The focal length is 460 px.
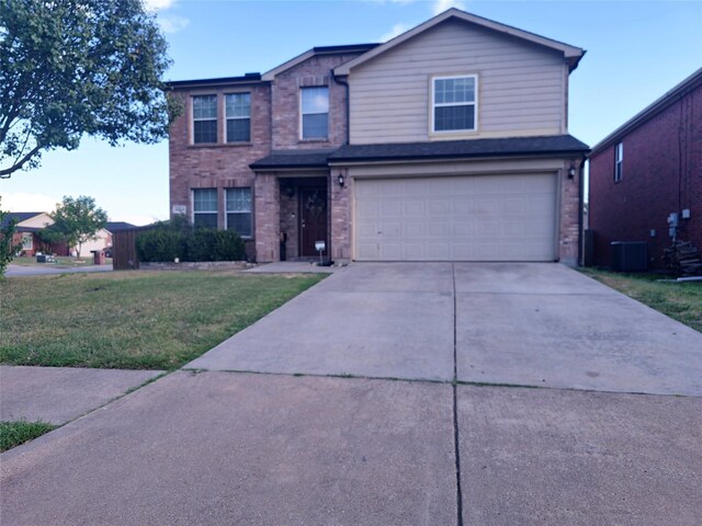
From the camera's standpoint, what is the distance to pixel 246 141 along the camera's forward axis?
1593 cm

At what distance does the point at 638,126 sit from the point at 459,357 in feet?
50.8

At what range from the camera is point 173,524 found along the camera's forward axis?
7.96 feet

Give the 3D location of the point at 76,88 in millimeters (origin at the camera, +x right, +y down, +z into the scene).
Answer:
(-6814, -4339, 11367)

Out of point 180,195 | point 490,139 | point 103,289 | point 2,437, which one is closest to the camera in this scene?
point 2,437

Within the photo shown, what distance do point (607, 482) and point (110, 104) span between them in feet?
45.4

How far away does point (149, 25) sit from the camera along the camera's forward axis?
13.0 meters

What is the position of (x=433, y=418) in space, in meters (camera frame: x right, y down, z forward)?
(0.65, 1.21, 3.57)

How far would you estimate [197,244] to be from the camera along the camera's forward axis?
47.9 ft

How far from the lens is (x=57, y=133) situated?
37.7 ft

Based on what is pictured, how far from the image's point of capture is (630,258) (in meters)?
13.7

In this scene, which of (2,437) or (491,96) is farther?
(491,96)

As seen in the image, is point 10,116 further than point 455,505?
Yes

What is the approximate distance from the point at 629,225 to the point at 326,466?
59.2ft

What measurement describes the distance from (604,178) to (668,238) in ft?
21.2

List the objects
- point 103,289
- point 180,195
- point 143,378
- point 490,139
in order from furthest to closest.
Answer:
1. point 180,195
2. point 490,139
3. point 103,289
4. point 143,378

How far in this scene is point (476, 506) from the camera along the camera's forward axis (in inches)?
98.8

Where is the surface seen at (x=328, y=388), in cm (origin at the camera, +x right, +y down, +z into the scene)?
(-21, 116, 423)

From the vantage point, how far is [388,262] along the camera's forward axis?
13180 mm

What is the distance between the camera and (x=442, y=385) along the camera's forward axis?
167 inches

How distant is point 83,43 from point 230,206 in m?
6.40

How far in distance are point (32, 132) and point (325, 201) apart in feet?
27.9
